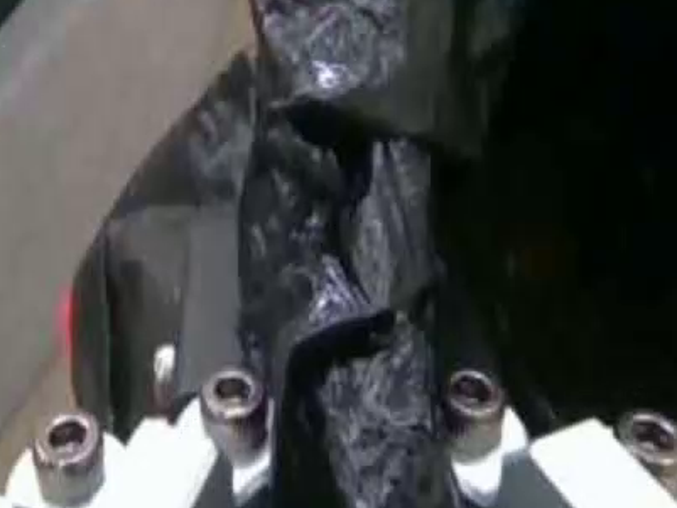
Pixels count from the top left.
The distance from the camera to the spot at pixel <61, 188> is 22.5 inches.
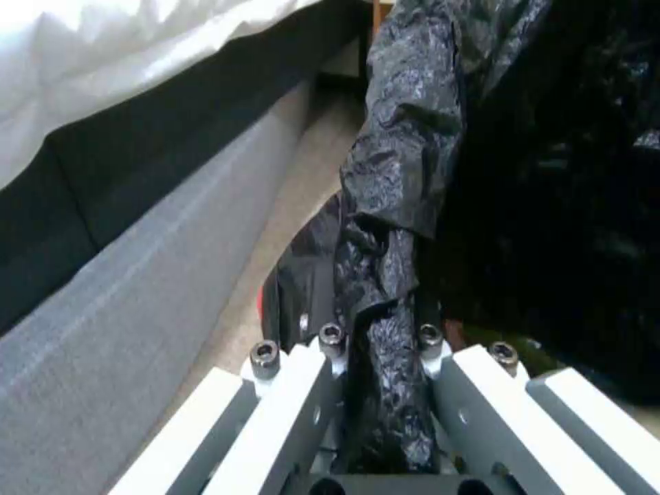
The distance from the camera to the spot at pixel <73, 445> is 13.2 inches.
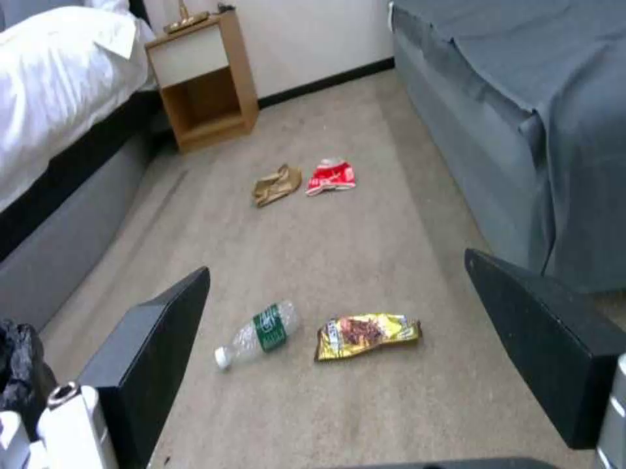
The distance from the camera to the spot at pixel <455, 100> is 28.7 inches.
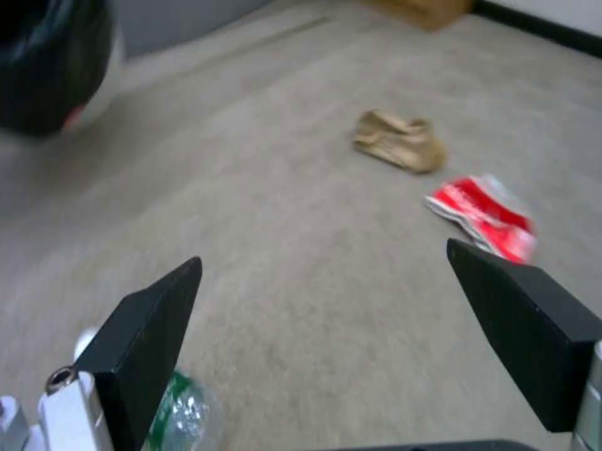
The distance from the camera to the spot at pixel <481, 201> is 20.2 inches.
